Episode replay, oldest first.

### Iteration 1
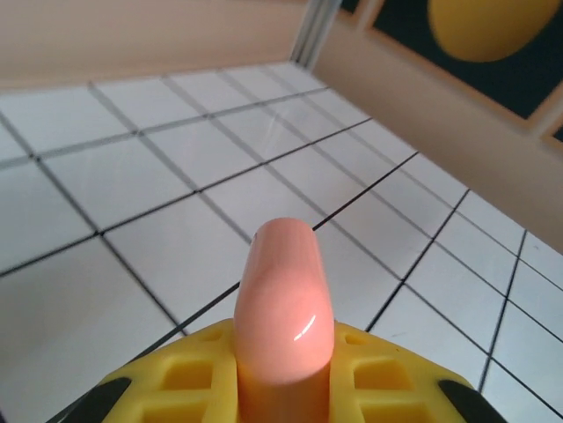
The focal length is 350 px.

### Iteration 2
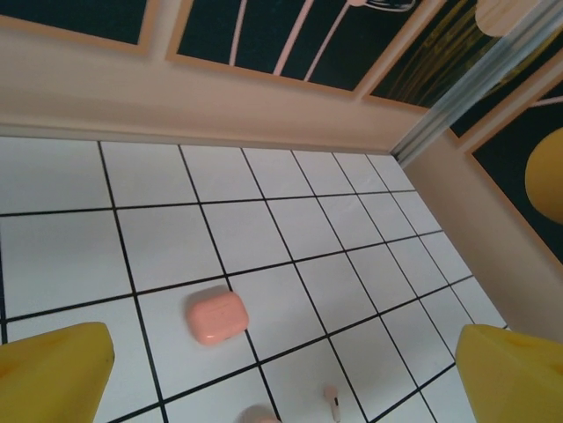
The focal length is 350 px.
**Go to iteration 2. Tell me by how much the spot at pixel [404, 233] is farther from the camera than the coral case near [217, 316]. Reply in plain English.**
The camera's distance to the spot at pixel [404, 233] is greater than its distance to the coral case near [217, 316] by 278 mm.

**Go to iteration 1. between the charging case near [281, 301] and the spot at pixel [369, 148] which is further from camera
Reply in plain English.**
When the charging case near [281, 301] and the spot at pixel [369, 148] are compared by camera distance, the farther is the spot at pixel [369, 148].

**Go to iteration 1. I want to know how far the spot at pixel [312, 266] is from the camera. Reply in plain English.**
The camera's distance to the spot at pixel [312, 266] comes out to 81 mm.

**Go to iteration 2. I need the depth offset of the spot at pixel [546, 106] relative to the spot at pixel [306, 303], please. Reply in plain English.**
The spot at pixel [546, 106] is more remote from the camera than the spot at pixel [306, 303] by 184 mm.

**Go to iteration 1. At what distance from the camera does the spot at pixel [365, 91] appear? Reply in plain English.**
The spot at pixel [365, 91] has a depth from the camera of 677 mm.

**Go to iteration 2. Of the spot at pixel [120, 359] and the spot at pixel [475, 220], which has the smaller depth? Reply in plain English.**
Between the spot at pixel [120, 359] and the spot at pixel [475, 220], the one more in the foreground is the spot at pixel [120, 359].

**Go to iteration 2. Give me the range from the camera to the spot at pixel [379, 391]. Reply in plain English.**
From the lens, the spot at pixel [379, 391] is about 406 mm away.

